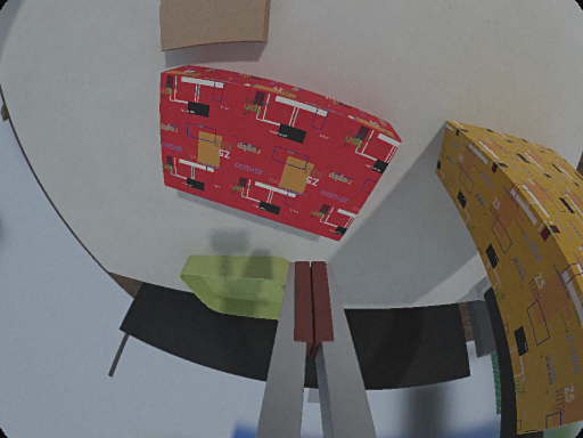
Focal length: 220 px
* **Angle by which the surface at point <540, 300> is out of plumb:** 0°
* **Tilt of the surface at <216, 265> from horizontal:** 90°
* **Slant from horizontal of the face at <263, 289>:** 0°
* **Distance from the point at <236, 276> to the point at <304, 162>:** 20.7 centimetres
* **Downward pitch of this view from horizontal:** 46°
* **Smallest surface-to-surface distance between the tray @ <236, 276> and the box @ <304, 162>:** 10.9 centimetres
